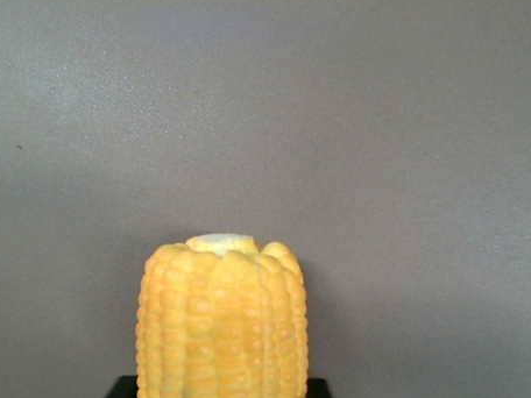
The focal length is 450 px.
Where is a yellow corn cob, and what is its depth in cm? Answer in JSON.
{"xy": [222, 321], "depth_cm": 11.8}
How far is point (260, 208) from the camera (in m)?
0.161
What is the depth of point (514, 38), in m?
0.155
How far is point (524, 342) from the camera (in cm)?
15.9
